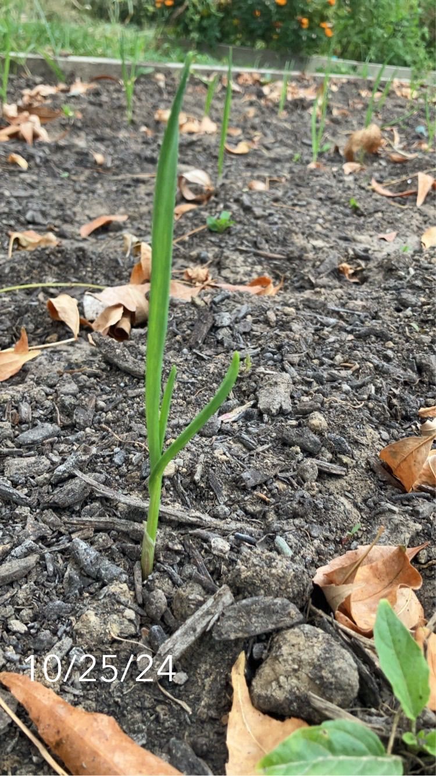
| the small green sprout at (160, 330) size along longest axis | 15.2 cm |
| estimated width of the large fallen leaf at (371, 585) | 3.7 cm |
| breadth of the gray rock at (304, 674) | 3.2 cm |
